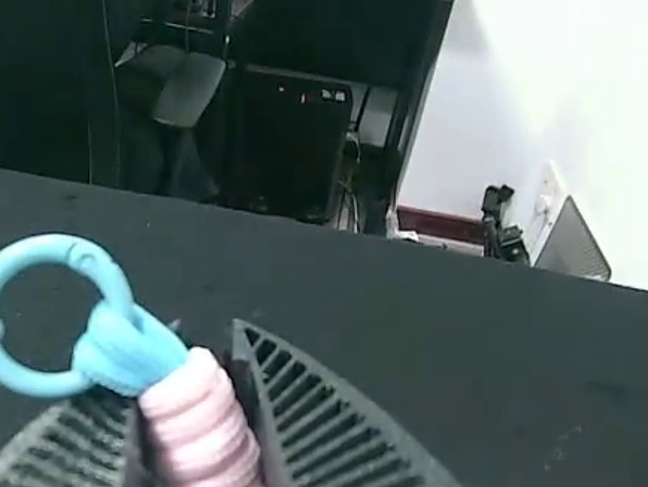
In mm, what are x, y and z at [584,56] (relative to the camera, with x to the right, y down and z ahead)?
(546, -396, 1483)

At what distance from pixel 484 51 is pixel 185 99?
988mm

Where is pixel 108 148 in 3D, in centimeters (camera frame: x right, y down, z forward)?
(-23.5, -10.3, 71.8)

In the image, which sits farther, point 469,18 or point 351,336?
point 469,18

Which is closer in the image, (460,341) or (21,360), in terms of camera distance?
(21,360)

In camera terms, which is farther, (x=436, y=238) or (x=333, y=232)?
(x=436, y=238)

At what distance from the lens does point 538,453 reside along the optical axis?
0.327m

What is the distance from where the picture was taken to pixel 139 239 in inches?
15.91

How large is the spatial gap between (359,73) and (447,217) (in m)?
0.481

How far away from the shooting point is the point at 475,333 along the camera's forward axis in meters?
0.388

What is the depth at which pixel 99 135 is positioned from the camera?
70.5 centimetres

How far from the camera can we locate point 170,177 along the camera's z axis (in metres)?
0.985

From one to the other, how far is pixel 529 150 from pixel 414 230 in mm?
376

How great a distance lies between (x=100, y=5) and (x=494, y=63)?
126.5cm

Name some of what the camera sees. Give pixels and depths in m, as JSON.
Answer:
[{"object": "pink ribbed bead", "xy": [202, 451], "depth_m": 0.104}]

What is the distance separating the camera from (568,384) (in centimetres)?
36.8

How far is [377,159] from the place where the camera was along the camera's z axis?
1.984 meters

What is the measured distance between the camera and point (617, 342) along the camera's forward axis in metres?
0.403
